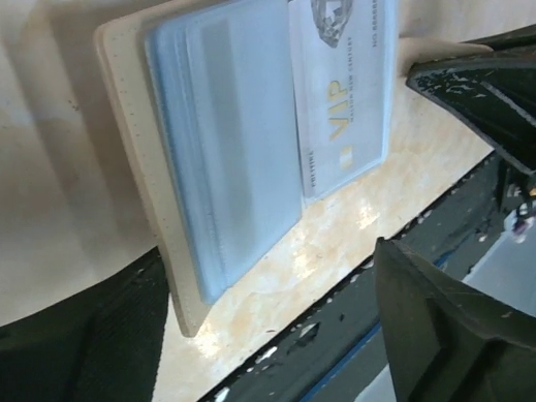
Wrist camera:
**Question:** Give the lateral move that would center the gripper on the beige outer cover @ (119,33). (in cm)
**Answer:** With respect to the gripper tips, the lateral displacement of the beige outer cover @ (119,33) is 3.8 centimeters to the left.

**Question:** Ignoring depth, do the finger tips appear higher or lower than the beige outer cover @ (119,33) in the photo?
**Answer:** In the photo, the finger tips appear lower than the beige outer cover @ (119,33).

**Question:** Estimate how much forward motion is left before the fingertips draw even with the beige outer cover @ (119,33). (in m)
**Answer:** The gripper's remaining advance to be level with the beige outer cover @ (119,33) is 0.015 meters.

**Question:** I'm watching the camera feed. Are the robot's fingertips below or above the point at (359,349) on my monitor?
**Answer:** The robot's fingertips appear above the point at (359,349) in the image.

